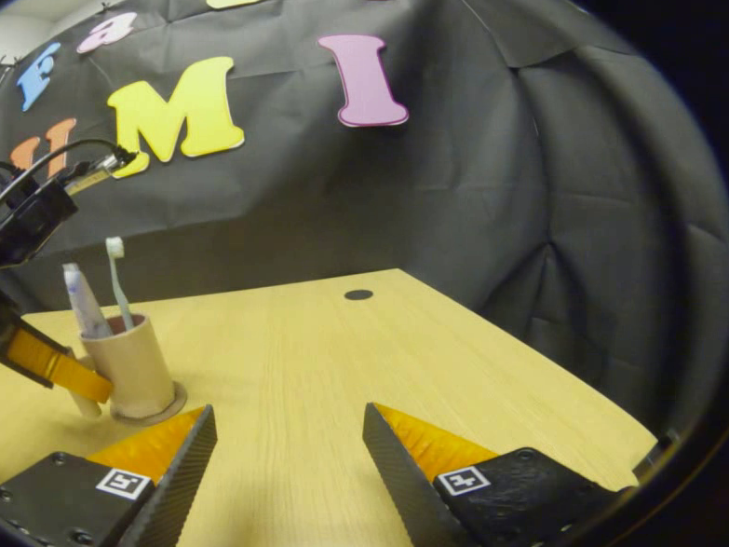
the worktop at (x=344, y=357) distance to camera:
35.4 centimetres
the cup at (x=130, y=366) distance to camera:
19.3 centimetres
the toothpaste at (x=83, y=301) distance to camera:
17.0 centimetres
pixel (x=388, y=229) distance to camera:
67.7 centimetres
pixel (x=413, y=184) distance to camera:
64.5 centimetres
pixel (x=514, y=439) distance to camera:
18.8 centimetres
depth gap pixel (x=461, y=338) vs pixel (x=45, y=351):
25.9 centimetres
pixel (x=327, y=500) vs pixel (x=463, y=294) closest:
pixel (x=327, y=500)
